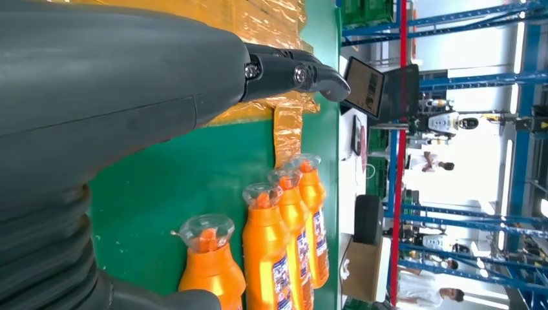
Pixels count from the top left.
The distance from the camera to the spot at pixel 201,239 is 32 centimetres.
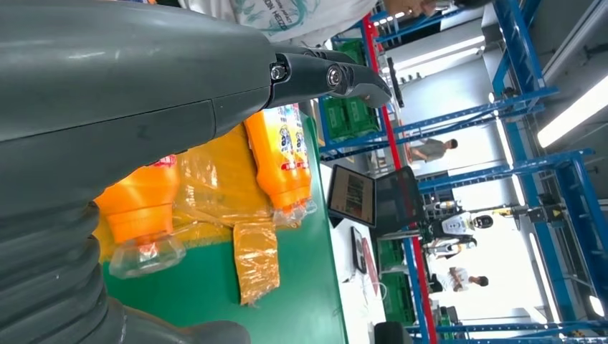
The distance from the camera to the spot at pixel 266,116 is 52 centimetres.
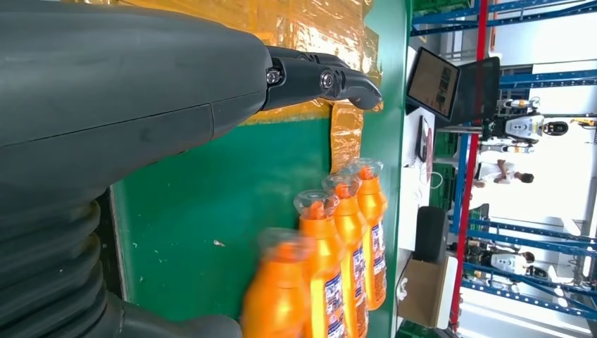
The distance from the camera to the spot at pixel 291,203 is 43 centimetres.
